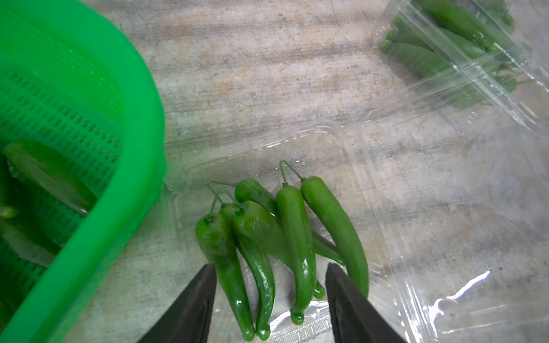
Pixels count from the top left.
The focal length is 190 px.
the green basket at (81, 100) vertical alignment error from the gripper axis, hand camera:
up: 6.1 cm
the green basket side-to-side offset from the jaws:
left: 16.9 cm
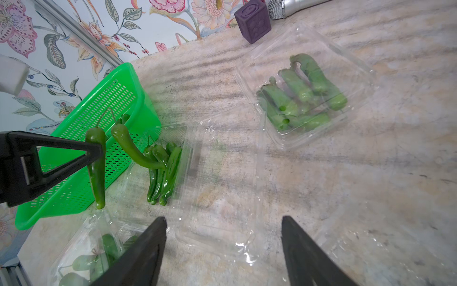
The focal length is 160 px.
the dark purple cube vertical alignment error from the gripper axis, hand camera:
up: 15.3 cm
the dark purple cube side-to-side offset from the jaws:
right: 5.8 cm
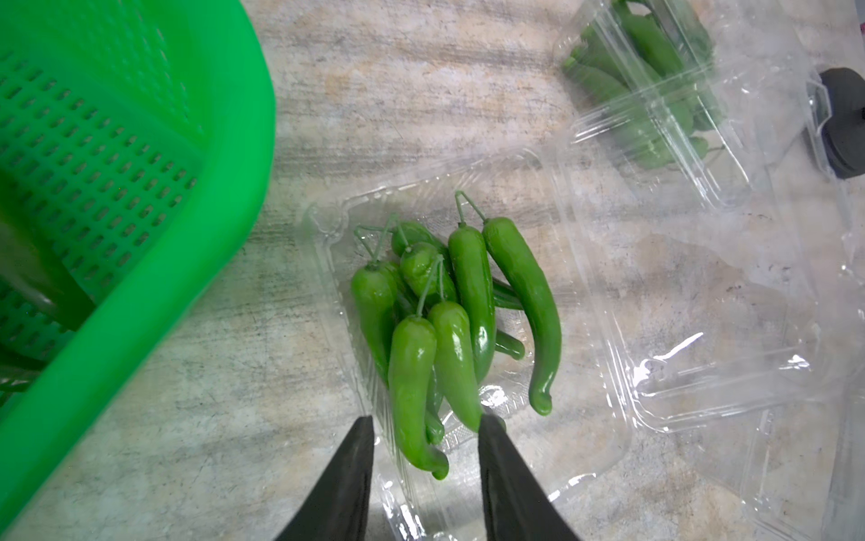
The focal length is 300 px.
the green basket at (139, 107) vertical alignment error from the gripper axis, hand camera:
up: 8.5 cm
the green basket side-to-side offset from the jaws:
left: 14.5 cm
